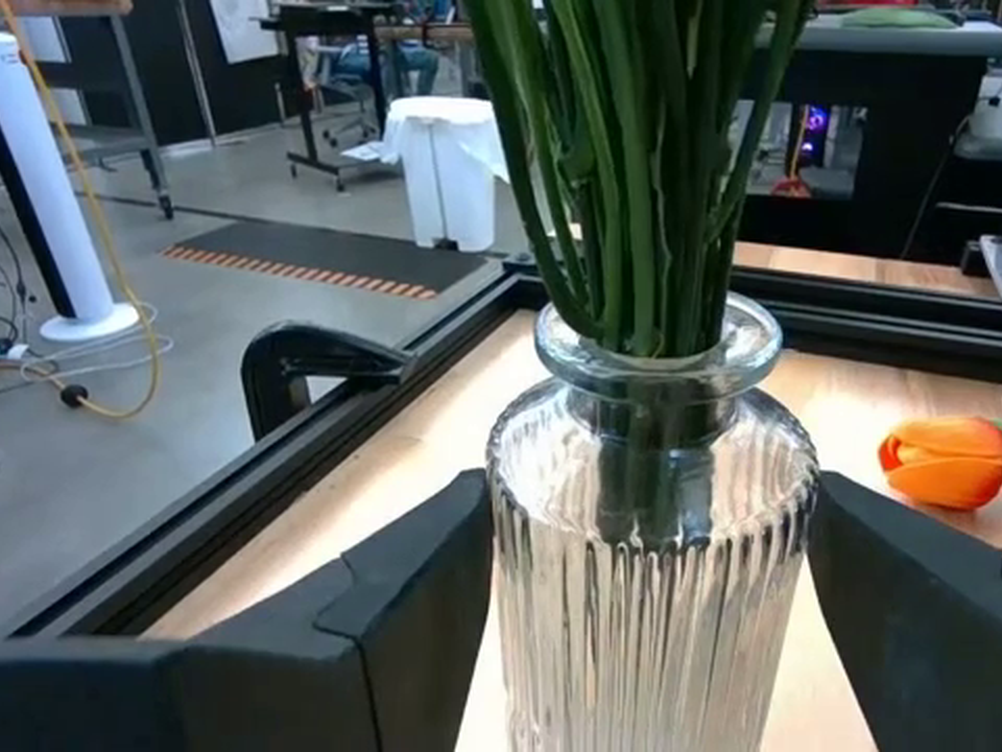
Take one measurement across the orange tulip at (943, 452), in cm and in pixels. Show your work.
Real span ≈ 3.5 cm
Edge pixels: (943, 416), (943, 508)
Span in pixels = 508 - 416 = 92 px
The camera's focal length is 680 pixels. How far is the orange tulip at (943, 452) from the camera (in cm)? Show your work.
Depth = focal length · real span / span in pixels = 680 · 3.5 / 92 = 25.9 cm
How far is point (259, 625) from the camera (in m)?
0.060
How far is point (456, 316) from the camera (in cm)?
38.4
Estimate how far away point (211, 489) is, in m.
0.243
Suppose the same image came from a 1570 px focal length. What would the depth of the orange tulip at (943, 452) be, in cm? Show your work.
Depth = focal length · real span / span in pixels = 1570 · 3.5 / 92 = 59.7 cm
